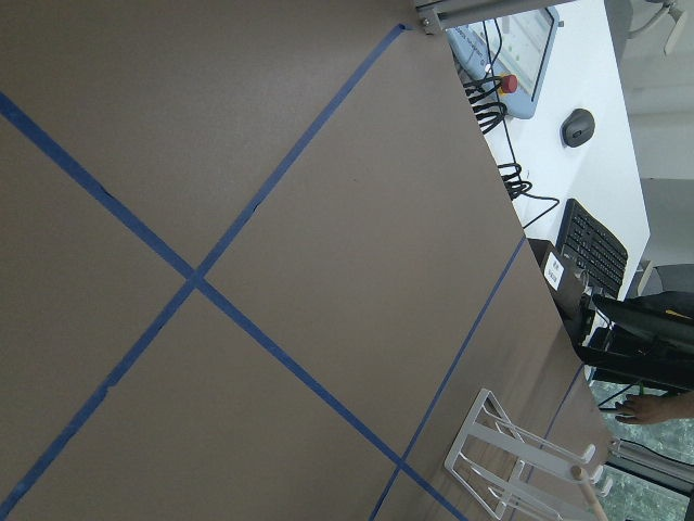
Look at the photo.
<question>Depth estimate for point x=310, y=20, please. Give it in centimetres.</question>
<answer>45.6 cm.</answer>
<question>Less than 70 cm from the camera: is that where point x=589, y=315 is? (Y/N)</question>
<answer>N.</answer>
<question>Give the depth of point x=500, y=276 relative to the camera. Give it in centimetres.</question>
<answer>76.2 cm.</answer>
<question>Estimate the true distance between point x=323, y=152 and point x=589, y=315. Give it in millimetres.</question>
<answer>936 mm.</answer>
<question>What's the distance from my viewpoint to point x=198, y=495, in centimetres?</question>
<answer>44.2 cm.</answer>
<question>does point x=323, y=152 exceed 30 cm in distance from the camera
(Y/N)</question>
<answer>Y.</answer>
